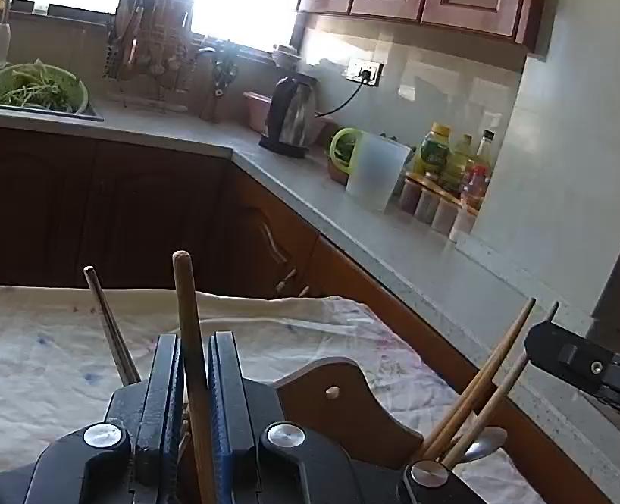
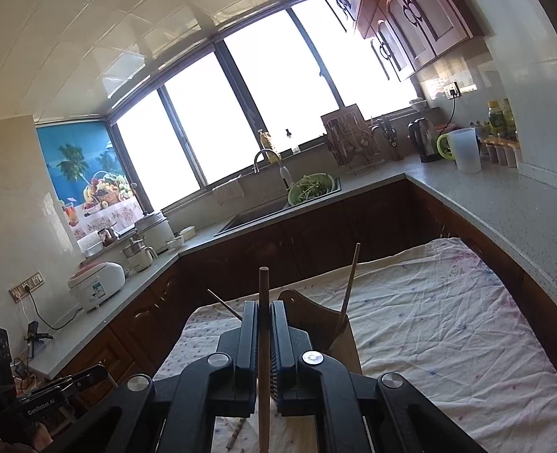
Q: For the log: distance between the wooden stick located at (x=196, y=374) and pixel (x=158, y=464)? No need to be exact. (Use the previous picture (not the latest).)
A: 41 mm.
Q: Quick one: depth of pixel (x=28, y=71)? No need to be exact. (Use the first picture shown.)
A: 1060 mm.
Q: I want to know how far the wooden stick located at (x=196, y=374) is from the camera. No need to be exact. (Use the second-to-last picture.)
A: 114 mm.
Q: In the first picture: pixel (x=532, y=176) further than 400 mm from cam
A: Yes.
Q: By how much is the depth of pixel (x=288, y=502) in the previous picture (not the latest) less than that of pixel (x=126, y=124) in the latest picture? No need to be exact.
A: 1814 mm.
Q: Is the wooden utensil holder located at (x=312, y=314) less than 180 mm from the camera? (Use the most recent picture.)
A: No.
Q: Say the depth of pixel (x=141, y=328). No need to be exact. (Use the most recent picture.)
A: 1050 mm.
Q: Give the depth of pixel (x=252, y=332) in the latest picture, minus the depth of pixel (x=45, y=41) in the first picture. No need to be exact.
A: -1113 mm.
